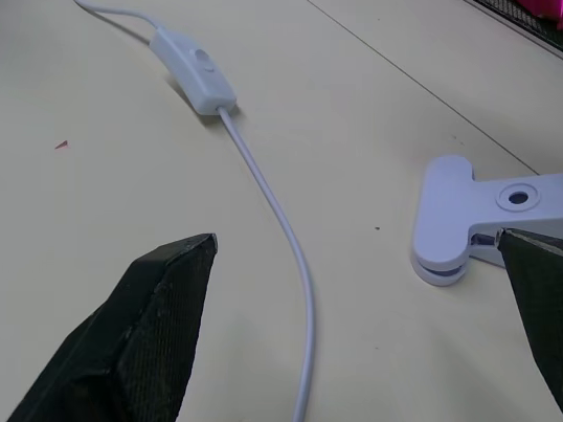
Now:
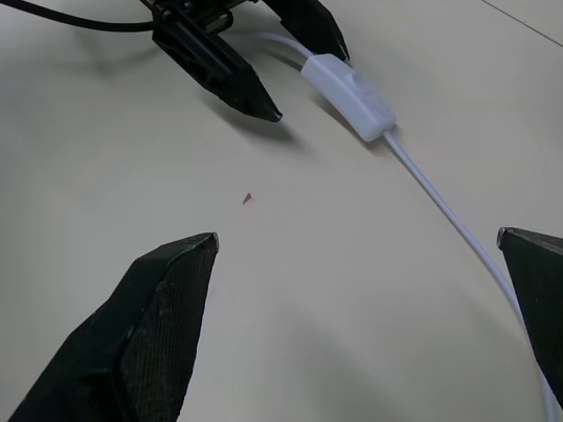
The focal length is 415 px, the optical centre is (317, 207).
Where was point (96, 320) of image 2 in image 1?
on the gripper
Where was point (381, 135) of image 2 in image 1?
[217, 113]
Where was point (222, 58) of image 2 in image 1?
moved
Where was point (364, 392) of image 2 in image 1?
hidden
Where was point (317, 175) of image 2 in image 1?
[137, 138]
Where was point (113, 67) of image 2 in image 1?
out of view
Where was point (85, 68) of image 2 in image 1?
out of view
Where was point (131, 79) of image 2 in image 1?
out of view
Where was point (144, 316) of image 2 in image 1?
on the gripper
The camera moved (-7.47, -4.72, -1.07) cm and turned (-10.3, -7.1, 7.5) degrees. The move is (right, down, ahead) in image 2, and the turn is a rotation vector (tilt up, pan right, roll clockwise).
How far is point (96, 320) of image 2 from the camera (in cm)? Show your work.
Match in image 1: it moves with the camera, so can't triangulate
Depth by eye: about 6.3 cm
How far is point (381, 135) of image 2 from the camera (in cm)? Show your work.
Match in image 1: (217, 113)
Lens distortion: small
Without the rotation = (217, 113) rotated by (10.3, 7.1, -7.5) degrees = (249, 45)
Parallax in x = 249 - 381 = -132 px
Pixels from centre = 249 - 317 = -68 px
Depth = (focal length * move right - pixels from centre * move ahead) / parallax = (415 * (-7.47) - (-68) * (-1.07)) / (-132) = (-3100.05 - 72.76) / (-132) = -3172.81 / (-132) = 24.0 cm
